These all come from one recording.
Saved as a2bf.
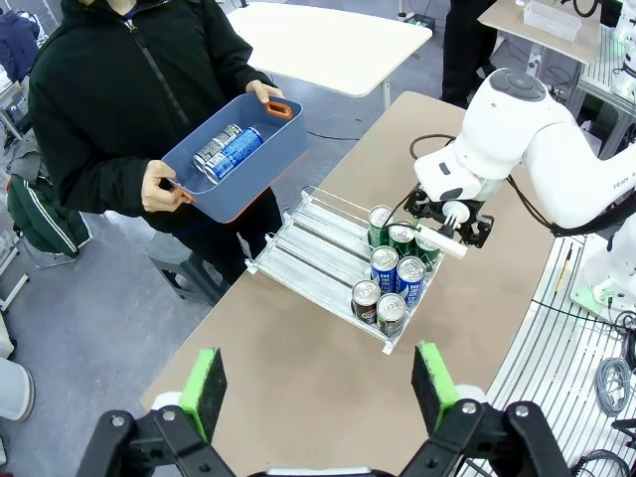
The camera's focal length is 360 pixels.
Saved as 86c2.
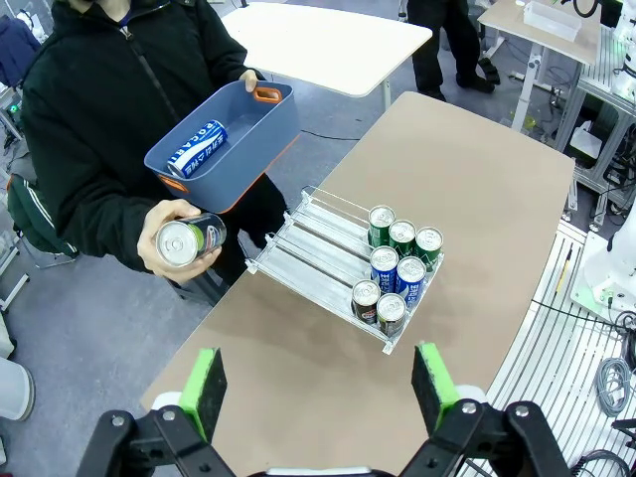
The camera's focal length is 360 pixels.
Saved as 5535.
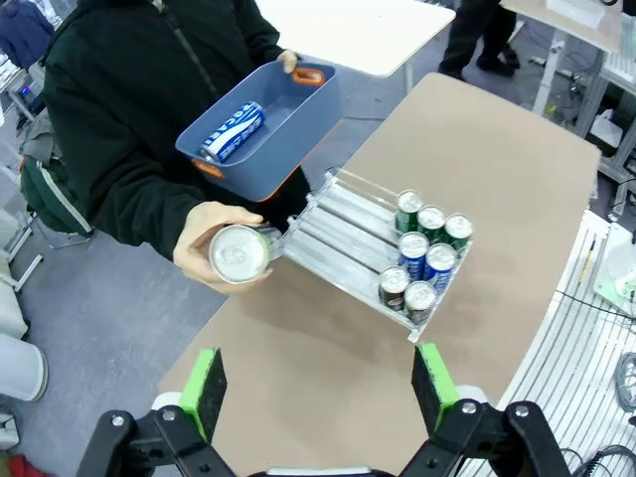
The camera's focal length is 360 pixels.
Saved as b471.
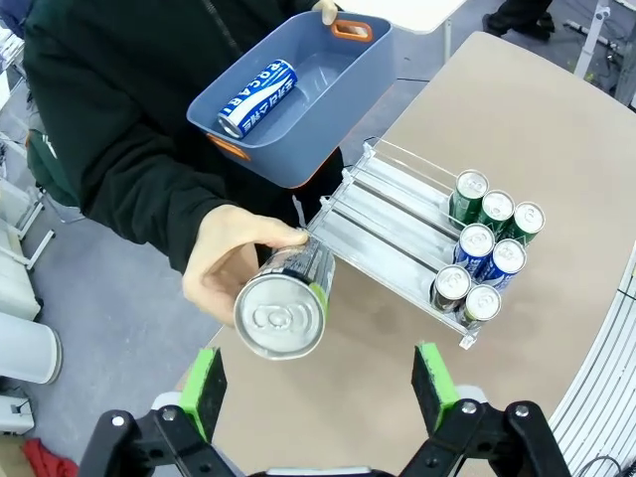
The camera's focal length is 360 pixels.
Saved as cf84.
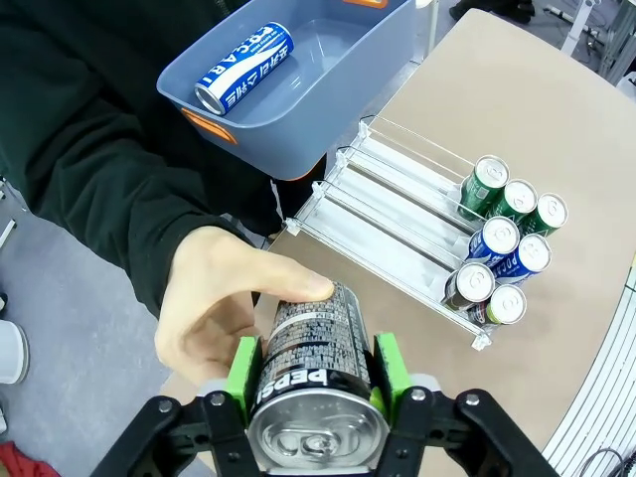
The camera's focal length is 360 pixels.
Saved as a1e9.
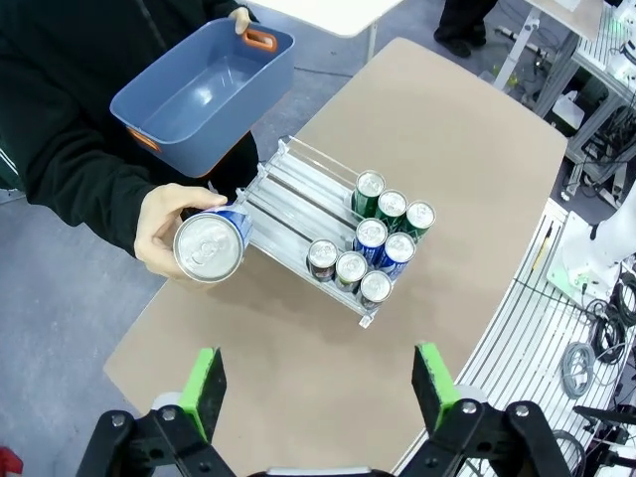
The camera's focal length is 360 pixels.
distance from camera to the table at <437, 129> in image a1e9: 2.7 feet
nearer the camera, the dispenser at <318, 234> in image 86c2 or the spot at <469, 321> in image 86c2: the spot at <469, 321> in image 86c2
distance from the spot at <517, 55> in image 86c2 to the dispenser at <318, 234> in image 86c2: 9.8 feet
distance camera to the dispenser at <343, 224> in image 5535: 2.7 feet
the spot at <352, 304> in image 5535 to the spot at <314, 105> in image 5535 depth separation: 0.5 feet
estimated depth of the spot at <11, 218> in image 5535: 7.4 feet
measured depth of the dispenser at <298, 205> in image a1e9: 2.5 feet
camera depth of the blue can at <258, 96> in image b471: 1.6 feet
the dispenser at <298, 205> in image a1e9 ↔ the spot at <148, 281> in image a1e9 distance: 4.0 feet
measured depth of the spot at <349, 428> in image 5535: 2.0 feet
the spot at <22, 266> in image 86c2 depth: 7.1 feet
